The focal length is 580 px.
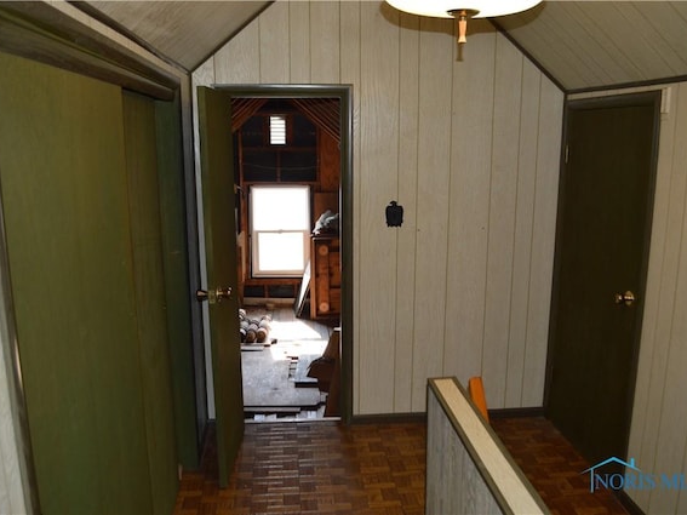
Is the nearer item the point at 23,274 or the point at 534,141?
the point at 23,274

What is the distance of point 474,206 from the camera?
3.52 meters

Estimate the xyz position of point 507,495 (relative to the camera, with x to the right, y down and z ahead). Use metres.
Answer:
(0.40, 0.58, 1.43)

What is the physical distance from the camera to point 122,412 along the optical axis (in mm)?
1962

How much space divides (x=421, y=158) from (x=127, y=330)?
205 cm

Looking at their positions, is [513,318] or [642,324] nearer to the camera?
[642,324]

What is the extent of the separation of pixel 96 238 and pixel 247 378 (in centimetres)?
410

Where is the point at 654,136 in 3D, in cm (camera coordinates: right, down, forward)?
(141, -55, 265)

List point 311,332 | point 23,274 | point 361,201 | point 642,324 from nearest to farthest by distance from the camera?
point 23,274 < point 642,324 < point 361,201 < point 311,332

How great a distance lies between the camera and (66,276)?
59.3 inches

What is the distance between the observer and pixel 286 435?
140 inches

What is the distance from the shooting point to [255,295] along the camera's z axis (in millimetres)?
8395

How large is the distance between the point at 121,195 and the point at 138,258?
1.50ft

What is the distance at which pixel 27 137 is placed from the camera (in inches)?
51.7

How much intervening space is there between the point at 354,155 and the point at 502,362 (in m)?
1.64

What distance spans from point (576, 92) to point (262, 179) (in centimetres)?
529

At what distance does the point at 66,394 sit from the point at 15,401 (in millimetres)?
345

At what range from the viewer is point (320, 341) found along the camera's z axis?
6.87 metres

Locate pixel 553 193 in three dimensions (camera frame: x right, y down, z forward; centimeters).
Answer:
(128, -39, 356)

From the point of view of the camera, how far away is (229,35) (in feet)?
10.2

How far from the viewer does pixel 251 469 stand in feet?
10.5

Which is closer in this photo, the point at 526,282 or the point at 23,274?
the point at 23,274

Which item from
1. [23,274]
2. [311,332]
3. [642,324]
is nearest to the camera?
[23,274]
